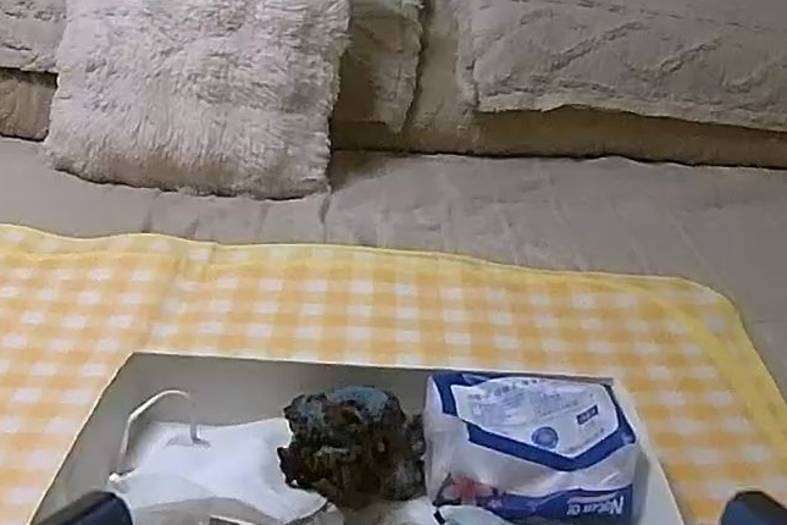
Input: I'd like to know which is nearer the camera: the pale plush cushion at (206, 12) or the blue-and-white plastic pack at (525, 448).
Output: blue-and-white plastic pack
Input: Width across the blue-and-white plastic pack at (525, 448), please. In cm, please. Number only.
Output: 12.0
